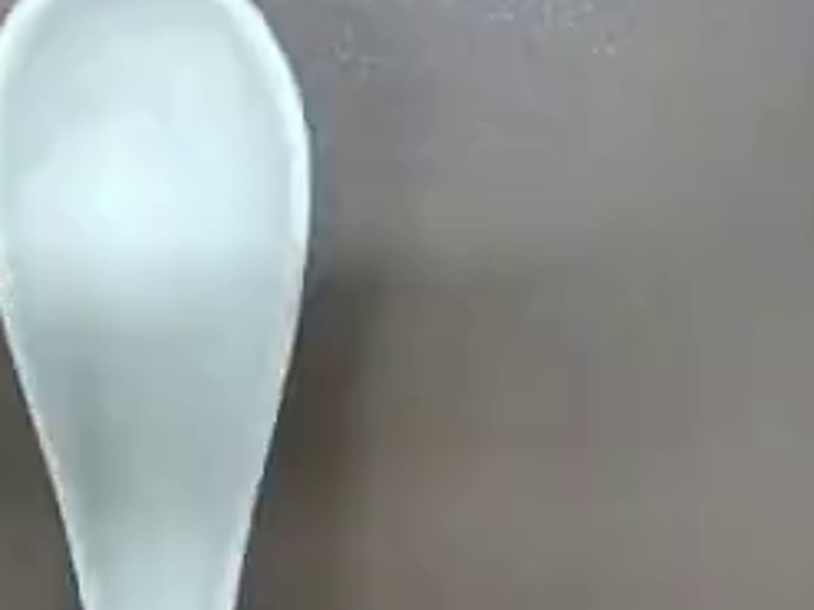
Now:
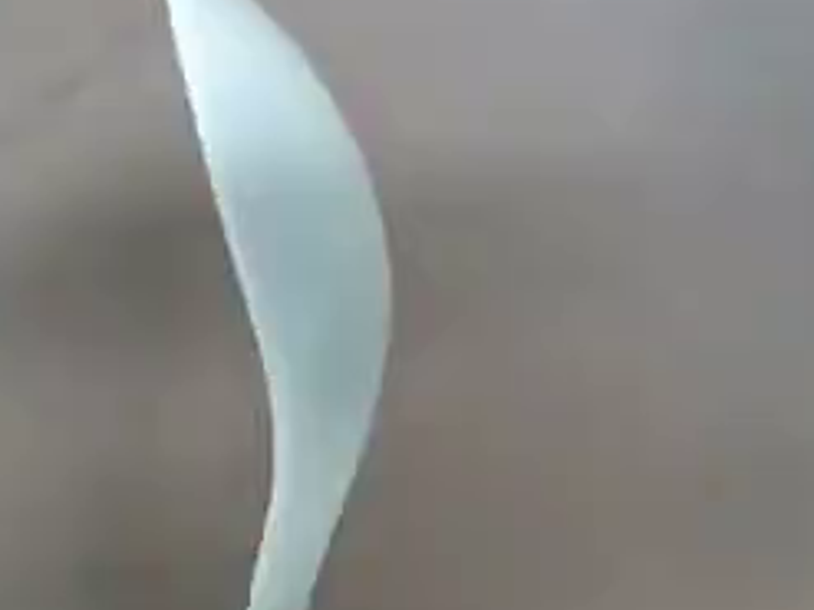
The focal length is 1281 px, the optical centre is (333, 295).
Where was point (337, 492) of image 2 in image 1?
moved
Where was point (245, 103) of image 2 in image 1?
moved
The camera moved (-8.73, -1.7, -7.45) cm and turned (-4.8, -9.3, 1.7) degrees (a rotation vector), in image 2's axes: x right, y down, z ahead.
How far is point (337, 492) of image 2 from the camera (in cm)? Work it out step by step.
Match in image 1: it moved, so can't triangulate
Depth by eye ≈ 14.5 cm
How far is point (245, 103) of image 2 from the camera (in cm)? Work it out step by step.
Match in image 1: it moved, so can't triangulate
Depth by eye ≈ 14.3 cm
